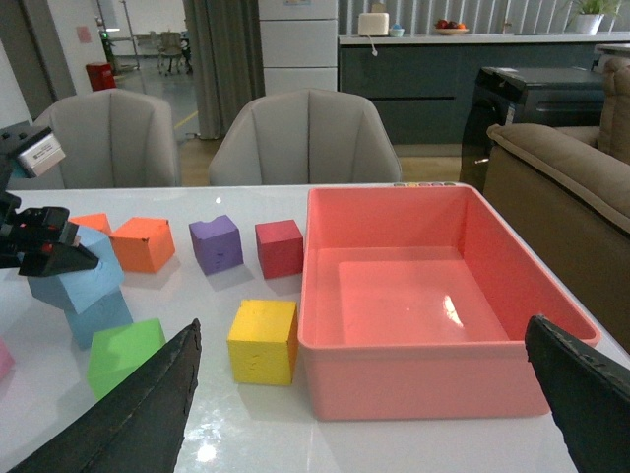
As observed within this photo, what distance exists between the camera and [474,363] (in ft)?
1.04

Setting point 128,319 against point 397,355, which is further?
point 128,319

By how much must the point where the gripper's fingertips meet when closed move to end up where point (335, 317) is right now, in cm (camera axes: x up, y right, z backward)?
(-7.4, 1.7, -39.7)

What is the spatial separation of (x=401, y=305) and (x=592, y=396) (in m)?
0.44

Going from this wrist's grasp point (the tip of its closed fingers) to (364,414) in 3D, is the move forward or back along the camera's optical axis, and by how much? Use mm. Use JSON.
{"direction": "forward", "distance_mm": 261}

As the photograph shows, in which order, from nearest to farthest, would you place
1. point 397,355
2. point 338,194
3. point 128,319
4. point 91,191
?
point 397,355 → point 128,319 → point 338,194 → point 91,191

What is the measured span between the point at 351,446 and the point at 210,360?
0.18 metres

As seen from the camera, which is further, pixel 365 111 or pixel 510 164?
pixel 510 164

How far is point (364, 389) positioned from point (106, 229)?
1.534 ft

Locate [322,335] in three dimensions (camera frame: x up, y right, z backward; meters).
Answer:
(-0.113, 0.008, -0.472)

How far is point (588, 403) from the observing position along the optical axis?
0.08 meters

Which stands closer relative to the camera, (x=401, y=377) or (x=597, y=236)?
(x=401, y=377)

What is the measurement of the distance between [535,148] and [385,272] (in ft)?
3.69

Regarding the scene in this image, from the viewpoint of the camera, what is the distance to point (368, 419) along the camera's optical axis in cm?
36.6

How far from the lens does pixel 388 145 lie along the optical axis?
3.291 feet

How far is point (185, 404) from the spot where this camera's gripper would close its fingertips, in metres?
0.04

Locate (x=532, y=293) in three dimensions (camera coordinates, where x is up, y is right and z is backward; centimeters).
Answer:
(-5.5, 22.8, -41.0)

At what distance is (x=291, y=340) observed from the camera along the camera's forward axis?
1.294ft

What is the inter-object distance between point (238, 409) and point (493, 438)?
0.24 metres

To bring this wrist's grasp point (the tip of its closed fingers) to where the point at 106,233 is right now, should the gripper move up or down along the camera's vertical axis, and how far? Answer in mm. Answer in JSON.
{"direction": "up", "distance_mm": 35}

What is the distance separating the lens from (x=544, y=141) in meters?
1.37

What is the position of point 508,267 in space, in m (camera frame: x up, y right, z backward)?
(-0.031, 0.230, -0.465)

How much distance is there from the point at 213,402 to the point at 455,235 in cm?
43.5

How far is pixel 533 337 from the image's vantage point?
96mm

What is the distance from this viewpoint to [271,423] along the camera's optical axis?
0.37 meters

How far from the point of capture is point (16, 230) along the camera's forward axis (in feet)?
1.09

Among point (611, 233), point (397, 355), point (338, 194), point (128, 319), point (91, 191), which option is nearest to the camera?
point (397, 355)
